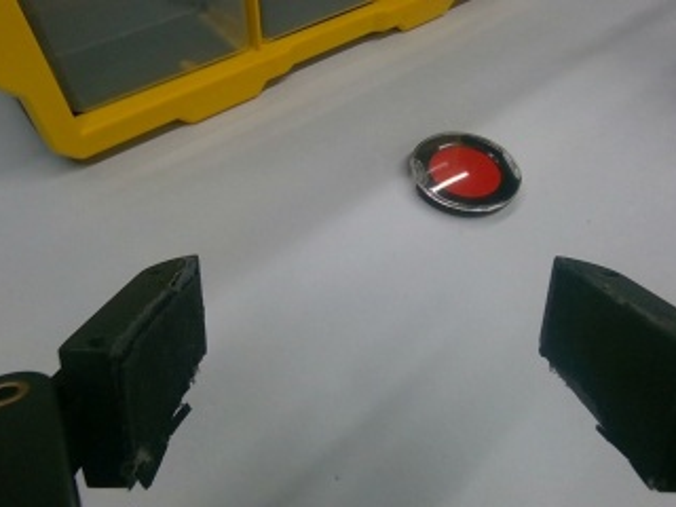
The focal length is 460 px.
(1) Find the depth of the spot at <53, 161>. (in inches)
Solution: 10.4
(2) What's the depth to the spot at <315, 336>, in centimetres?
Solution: 20.6
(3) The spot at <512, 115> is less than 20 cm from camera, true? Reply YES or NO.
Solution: NO.
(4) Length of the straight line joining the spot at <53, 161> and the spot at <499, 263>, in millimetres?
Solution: 257
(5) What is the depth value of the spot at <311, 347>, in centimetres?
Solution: 20.3
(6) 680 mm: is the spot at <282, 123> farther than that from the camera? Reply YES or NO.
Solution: NO.
